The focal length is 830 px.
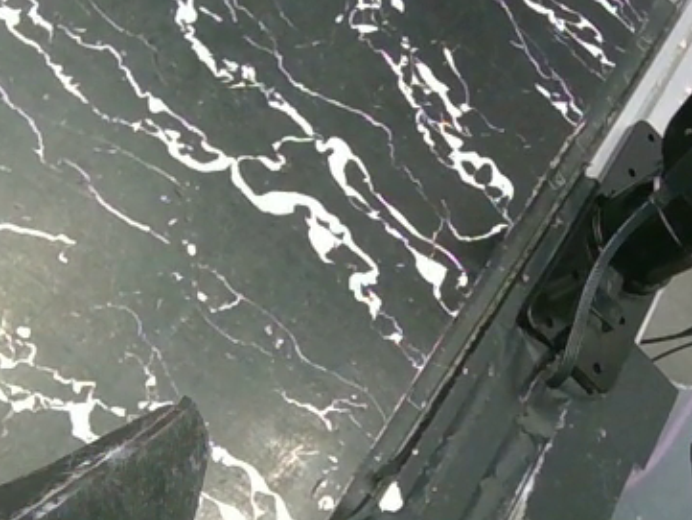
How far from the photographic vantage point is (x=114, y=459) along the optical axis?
0.388 ft

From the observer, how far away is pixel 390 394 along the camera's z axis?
0.398 m

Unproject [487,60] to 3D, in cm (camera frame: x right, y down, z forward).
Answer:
(8.8, -12.2, 51.2)

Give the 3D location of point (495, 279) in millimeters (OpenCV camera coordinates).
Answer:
(83, 11, 453)

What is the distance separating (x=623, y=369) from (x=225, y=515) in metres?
0.252

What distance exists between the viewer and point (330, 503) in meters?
0.364

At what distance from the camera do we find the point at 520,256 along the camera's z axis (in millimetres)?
467

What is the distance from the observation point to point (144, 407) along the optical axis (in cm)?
34.6

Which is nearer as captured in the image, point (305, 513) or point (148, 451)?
point (148, 451)

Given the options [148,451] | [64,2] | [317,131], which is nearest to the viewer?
[148,451]

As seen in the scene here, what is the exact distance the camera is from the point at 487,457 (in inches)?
16.16

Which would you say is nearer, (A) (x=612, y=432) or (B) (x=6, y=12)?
(B) (x=6, y=12)

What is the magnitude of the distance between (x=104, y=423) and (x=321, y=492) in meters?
0.096

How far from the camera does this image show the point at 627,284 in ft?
1.576

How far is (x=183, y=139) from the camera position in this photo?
39.9 cm

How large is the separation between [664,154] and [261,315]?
21.8 cm

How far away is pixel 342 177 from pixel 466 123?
3.79 inches

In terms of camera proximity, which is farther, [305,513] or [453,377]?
[453,377]

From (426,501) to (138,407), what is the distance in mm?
139

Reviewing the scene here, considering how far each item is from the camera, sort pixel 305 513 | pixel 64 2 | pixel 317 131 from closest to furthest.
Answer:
pixel 305 513
pixel 64 2
pixel 317 131

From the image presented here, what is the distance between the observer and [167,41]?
16.33 inches

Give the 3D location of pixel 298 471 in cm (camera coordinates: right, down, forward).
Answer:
(-2.0, 9.3, 36.3)

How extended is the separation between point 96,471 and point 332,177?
324 mm
